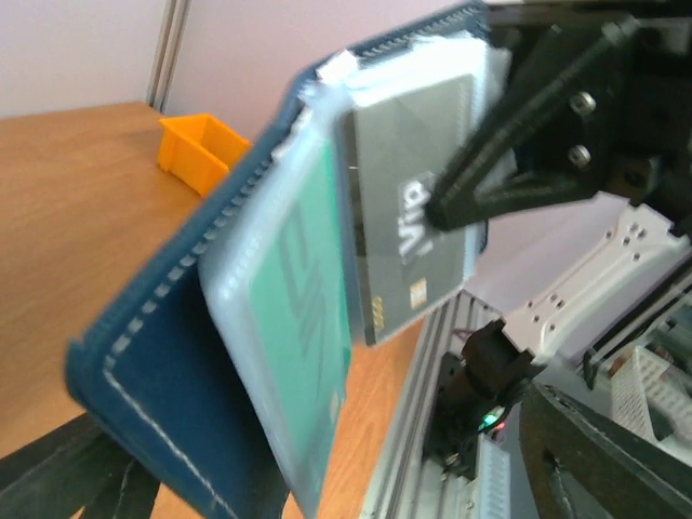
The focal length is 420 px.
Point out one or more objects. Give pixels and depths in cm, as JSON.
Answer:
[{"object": "grey card", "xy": [415, 205], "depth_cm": 13.6}, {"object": "teal card", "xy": [290, 324], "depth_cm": 8.4}]

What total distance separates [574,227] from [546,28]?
0.664 metres

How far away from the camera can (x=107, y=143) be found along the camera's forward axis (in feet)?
2.263

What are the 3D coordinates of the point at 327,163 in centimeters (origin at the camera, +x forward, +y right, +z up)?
(9.9, -0.4, 2.2)

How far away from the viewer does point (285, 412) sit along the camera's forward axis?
0.084 m

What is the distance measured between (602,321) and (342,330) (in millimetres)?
806

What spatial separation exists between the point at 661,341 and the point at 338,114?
1303mm

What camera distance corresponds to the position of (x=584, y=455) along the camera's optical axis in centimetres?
6.2

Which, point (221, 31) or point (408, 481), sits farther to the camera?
point (221, 31)

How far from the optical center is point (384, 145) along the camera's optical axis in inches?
4.57

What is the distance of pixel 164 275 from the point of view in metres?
0.060

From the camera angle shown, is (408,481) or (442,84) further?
(408,481)

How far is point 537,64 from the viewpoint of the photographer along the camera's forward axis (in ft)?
0.455

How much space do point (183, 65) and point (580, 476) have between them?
0.947 metres

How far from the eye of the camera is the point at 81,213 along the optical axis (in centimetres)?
54.7

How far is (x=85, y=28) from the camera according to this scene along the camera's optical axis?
0.660m

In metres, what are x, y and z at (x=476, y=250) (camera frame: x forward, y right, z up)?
(0.174, 0.055, 0.003)
